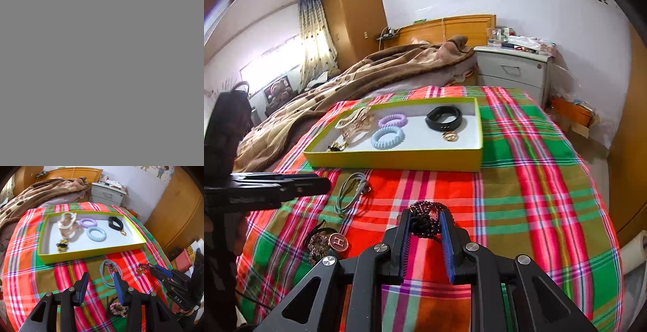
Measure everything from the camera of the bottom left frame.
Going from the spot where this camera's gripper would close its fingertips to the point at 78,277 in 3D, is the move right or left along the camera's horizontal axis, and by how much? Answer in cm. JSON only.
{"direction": "left", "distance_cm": 4.2}

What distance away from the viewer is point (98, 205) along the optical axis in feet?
1.081

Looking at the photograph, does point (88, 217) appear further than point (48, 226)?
Yes

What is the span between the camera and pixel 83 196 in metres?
0.702

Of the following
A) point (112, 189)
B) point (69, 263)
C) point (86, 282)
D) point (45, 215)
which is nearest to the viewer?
point (86, 282)

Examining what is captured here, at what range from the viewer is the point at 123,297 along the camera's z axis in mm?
68

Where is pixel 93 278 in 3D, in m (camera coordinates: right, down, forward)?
(-0.014, 0.047, 0.146)

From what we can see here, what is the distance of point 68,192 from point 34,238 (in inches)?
20.47

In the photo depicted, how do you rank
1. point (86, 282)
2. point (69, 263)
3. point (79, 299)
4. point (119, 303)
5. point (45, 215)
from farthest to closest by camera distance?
point (45, 215), point (69, 263), point (119, 303), point (86, 282), point (79, 299)

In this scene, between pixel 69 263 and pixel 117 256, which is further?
pixel 117 256

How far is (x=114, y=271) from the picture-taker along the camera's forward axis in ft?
0.541

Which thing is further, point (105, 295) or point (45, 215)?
point (45, 215)

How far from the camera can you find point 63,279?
127 mm

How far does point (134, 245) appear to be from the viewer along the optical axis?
0.189m

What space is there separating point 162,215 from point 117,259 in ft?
3.716

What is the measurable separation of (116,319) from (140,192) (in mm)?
1496

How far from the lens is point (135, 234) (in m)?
0.250

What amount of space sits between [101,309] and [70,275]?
0.278ft

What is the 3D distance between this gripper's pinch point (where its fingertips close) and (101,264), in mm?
32

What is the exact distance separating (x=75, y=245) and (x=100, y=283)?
10.0 centimetres

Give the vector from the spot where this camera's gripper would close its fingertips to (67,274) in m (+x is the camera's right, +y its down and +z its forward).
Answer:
(-0.062, 0.004, 0.004)

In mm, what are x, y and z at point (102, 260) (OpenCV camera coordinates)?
(5, 15, 171)

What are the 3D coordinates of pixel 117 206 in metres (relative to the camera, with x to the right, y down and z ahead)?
(0.098, -0.282, 0.404)

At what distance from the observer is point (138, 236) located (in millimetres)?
239

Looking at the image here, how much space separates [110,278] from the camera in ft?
0.508

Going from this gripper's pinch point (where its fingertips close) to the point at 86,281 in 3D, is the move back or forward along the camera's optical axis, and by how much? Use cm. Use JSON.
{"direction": "back", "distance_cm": 3.2}

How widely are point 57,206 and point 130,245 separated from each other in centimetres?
33.4
